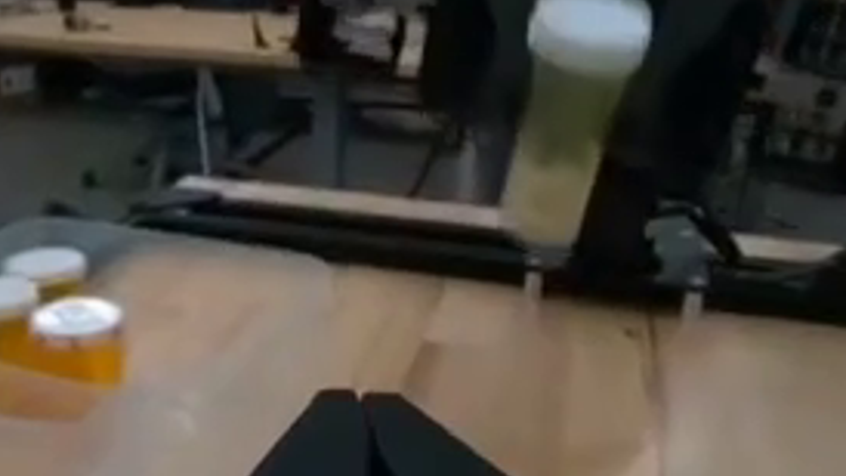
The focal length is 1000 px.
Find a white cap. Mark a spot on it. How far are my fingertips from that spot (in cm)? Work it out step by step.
Where the fingertips would meet: at (374, 450), depth ≈ 11.0 cm
White cap: at (594, 17), depth ≈ 23.2 cm
Ahead = object depth − fingertip depth = 23.2 − 11.0 = 12.2 cm
Right of the fingertips ≈ 6.3 cm
Down from the fingertips ≈ -7.9 cm
Straight-line distance = √(ahead² + right² + down²) = √(12.2² + 6.3² + (-7.9)²) = 15.8 cm
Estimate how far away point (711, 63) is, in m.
0.274
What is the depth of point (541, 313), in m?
0.687
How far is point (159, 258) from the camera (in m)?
0.768
